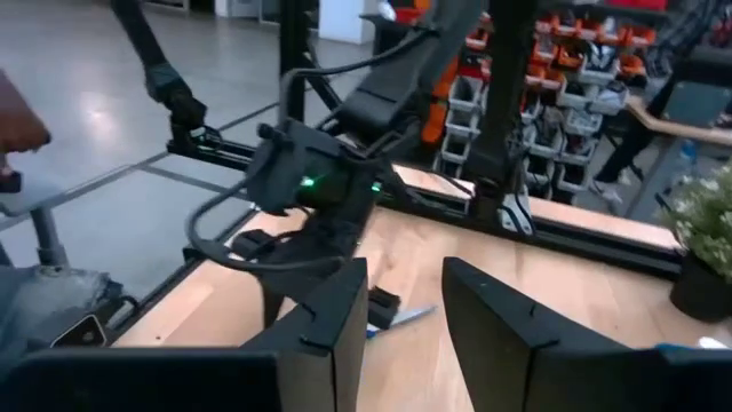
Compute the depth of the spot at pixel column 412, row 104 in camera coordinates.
34.0 centimetres
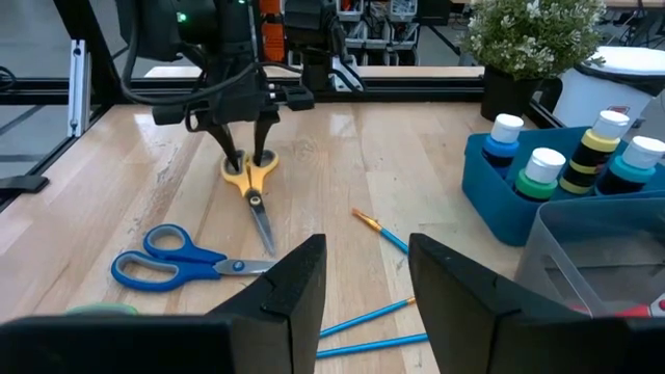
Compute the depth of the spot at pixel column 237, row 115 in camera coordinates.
33.8 centimetres
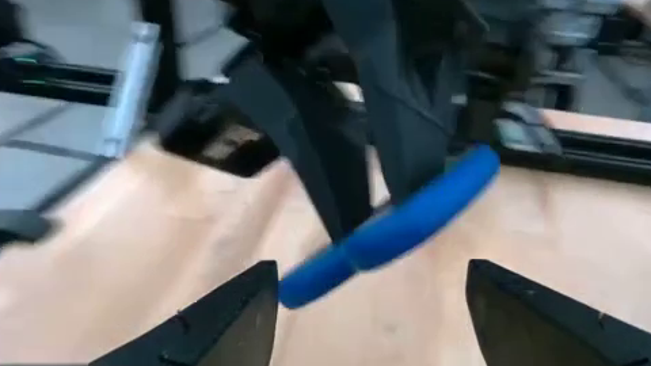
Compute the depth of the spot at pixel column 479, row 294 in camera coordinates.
9.7 centimetres
